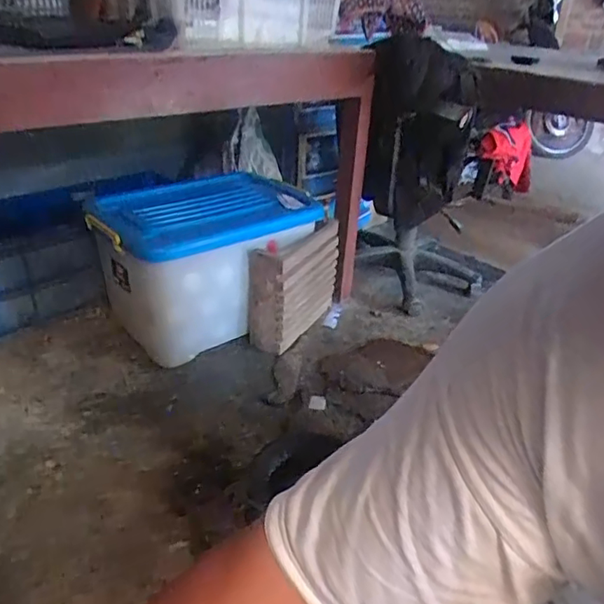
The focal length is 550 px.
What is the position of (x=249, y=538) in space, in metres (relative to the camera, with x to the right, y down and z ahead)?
(-0.034, 0.153, 0.355)

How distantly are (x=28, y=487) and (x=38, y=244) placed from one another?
0.60 meters

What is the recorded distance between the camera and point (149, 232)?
1336 mm

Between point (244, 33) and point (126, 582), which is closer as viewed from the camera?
point (126, 582)

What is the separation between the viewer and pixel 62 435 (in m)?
1.19

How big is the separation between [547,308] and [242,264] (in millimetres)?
1180

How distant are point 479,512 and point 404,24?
160.7 cm

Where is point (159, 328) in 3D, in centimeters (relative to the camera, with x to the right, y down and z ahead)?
(-35.3, 6.7, 136.4)

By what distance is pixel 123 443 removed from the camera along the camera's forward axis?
1186mm

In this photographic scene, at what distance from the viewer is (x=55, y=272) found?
4.761 feet

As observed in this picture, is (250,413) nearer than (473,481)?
No

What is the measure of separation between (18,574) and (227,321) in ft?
2.34

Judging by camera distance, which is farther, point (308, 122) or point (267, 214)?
point (308, 122)

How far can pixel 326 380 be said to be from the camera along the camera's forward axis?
1390 millimetres

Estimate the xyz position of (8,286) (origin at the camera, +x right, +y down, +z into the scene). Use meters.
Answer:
(-0.759, -0.041, 1.422)

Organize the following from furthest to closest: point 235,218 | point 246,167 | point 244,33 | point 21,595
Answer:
point 246,167 > point 235,218 > point 244,33 > point 21,595

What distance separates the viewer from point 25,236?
1.35m

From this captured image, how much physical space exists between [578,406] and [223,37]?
1144mm

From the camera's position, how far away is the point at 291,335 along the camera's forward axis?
1464 millimetres

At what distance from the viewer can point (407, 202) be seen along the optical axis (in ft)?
5.13

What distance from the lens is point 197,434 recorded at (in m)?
1.22

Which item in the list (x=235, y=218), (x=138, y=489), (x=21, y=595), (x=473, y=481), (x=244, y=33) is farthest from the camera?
(x=235, y=218)

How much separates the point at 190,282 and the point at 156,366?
10.01 inches
